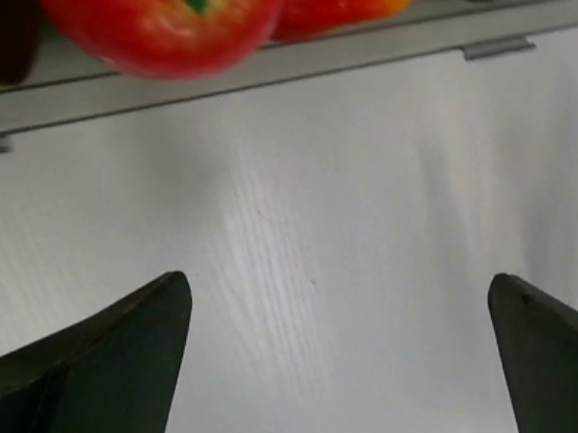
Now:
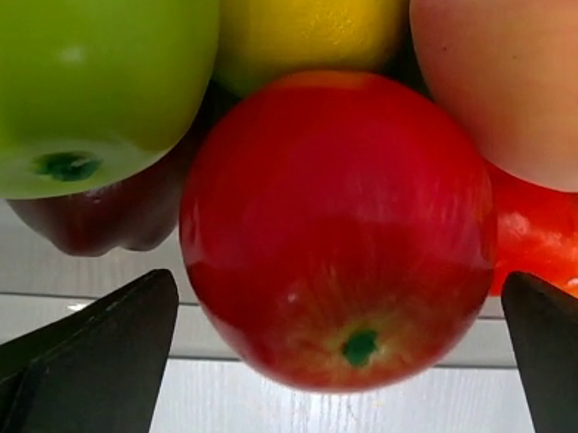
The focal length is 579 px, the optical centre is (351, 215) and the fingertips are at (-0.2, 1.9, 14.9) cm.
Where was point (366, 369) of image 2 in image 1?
[210, 15]
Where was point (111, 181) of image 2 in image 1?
out of view
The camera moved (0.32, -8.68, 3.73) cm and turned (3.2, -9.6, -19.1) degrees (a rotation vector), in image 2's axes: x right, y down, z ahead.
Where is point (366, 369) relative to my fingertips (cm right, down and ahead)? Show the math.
Same point in image 1: (210, 15)
Lens distortion: small
Without the rotation = (210, 15) rotated by (-3.2, 9.6, 19.1) degrees = (374, 35)
Parallax in y = 35 - 369 = -334 px
Pixels from centre = 35 - 215 = -180 px
Depth = (focal length * move down - pixels from centre * move ahead) / parallax = (579 * (-8.68) - (-180) * 3.73) / (-334) = (-5025.72 - (-671.4)) / (-334) = -4354.32 / (-334) = 13.0 cm
Right of the camera = (x - centre x) * depth / focal length = (366 - 351) * 13.0 / 579 = 0.3 cm
Down from the camera = (y - centre y) * depth / focal length = (369 - 215) * 13.0 / 579 = 3.5 cm
Offset = (right, down, depth) - fingertips = (0.3, 3.5, 13.0) - (-0.2, 1.9, 14.9) = (0.5, 1.6, -1.9) cm
Between the fingers? yes
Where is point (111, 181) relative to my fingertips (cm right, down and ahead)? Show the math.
Same point in image 1: out of view, so can't triangulate
Depth by eye ≈ 13.5 cm
Right of the camera = (x - centre x) * depth / focal length = (111 - 351) * 13.5 / 579 = -5.6 cm
Down from the camera = (y - centre y) * depth / focal length = (181 - 215) * 13.5 / 579 = -0.8 cm
Offset = (right, down, depth) - fingertips = (-5.6, -0.8, 13.5) - (-0.2, 1.9, 14.9) = (-5.4, -2.7, -1.4) cm
Between the fingers? no
